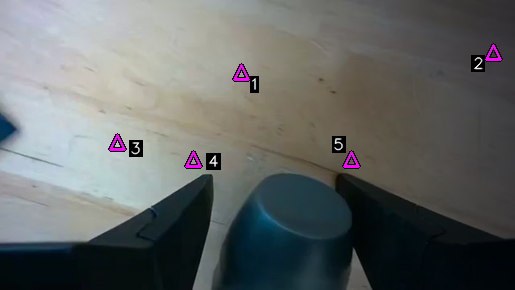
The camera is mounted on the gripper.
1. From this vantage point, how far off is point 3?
Somewhere near 10.7 centimeters.
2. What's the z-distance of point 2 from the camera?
Approximately 8.6 centimeters.
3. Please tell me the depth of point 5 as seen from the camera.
It's about 10.3 centimeters away.
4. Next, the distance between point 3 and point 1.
I get 5.9 centimeters.
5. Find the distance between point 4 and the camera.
It's 10.8 centimeters away.
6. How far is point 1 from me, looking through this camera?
Point 1 sits about 9.4 centimeters away.
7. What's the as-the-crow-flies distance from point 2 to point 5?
I get 5.7 centimeters.
